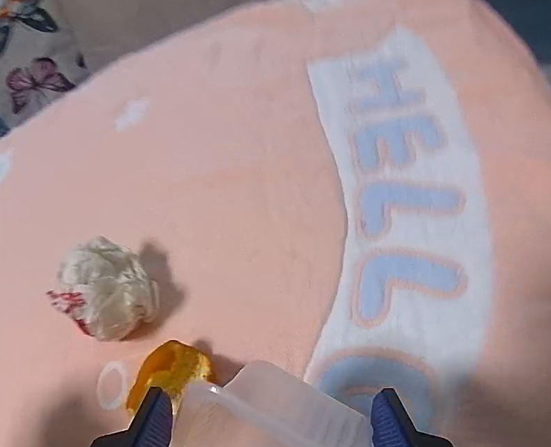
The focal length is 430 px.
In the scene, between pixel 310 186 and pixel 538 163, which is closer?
pixel 538 163

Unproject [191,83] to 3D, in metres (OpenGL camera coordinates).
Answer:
(-0.077, 0.133, -0.384)

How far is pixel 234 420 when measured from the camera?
117mm

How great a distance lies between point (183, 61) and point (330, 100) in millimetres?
200

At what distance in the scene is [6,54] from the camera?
999 mm

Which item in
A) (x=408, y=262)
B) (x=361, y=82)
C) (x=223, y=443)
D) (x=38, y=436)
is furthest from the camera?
(x=361, y=82)

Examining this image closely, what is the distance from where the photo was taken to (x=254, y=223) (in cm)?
25.1

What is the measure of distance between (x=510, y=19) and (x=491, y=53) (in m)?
0.70

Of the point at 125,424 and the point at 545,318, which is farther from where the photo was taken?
the point at 125,424

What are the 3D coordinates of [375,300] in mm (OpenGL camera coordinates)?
(47, -35, -195)

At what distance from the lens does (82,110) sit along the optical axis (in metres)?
0.46

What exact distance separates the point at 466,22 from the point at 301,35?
143 mm

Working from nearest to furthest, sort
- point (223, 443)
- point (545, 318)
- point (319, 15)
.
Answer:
point (223, 443) < point (545, 318) < point (319, 15)

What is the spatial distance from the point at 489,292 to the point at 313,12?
12.60 inches

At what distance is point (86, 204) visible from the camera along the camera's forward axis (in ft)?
1.12

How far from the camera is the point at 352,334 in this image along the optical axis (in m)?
0.19

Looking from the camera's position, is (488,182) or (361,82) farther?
(361,82)

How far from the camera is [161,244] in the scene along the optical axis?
0.895 feet

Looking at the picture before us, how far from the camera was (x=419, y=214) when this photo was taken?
0.21 meters

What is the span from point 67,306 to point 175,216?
9.9 centimetres

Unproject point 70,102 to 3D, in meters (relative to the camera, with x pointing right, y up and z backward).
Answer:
(-0.261, 0.165, -0.500)

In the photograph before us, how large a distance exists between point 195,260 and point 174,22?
0.91 m

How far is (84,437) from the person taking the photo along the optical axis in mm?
209
